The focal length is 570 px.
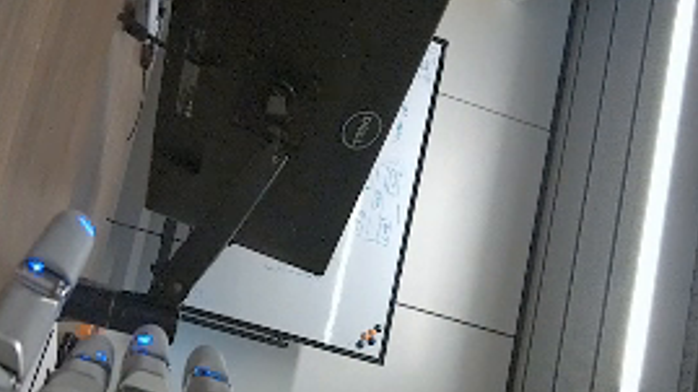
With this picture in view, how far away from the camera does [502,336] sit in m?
2.380

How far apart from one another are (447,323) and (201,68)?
5.580 ft

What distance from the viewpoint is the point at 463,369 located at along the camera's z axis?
2308 millimetres

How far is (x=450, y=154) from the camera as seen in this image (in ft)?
8.122

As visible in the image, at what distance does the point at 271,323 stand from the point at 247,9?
3.969 feet

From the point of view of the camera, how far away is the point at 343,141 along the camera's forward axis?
0.938m

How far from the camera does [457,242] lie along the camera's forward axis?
241.0cm

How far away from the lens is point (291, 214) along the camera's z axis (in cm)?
101.8

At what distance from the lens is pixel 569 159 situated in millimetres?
2460

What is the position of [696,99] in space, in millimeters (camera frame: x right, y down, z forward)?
(978, -233, 1880)

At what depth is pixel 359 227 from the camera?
1.952m

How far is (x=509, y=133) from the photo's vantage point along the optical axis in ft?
8.417

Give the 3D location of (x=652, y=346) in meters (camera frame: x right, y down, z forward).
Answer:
(0.830, 0.399, 1.697)

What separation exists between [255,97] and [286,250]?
0.941 feet

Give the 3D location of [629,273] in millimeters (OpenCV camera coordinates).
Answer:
(880, 247, 1979)

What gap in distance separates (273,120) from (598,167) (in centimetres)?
175.1

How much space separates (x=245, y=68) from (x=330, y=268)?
44.57 inches
